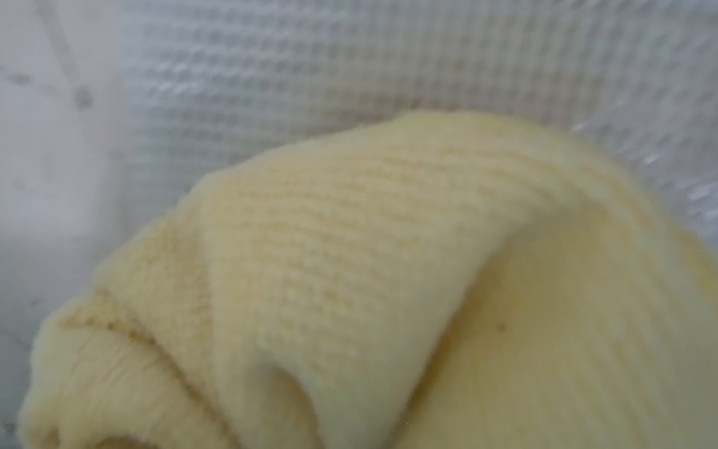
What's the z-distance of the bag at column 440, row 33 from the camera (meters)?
Roughly 0.076 m

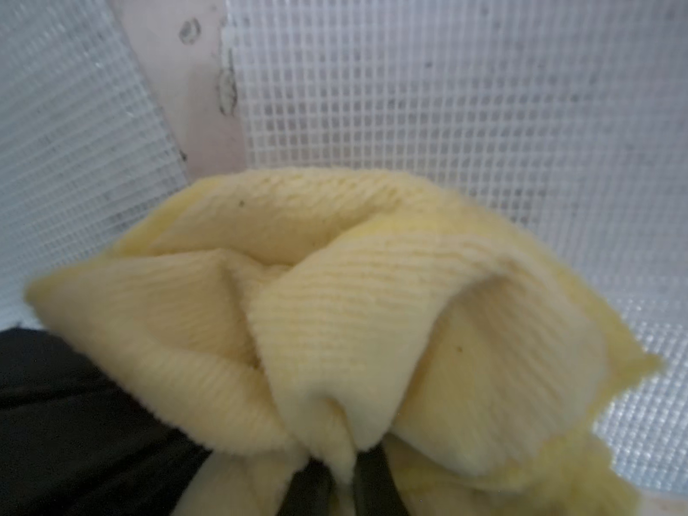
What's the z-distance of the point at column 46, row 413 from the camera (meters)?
Roughly 0.062 m

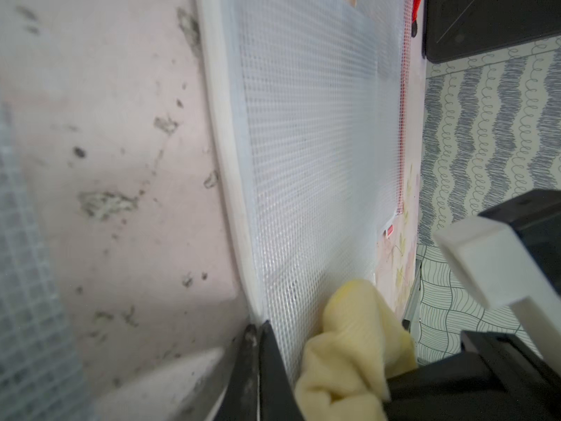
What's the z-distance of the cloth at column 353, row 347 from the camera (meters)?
Roughly 0.118 m

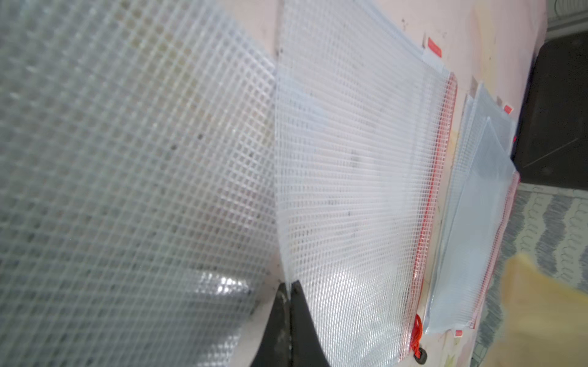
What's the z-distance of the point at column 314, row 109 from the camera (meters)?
Roughly 0.094 m

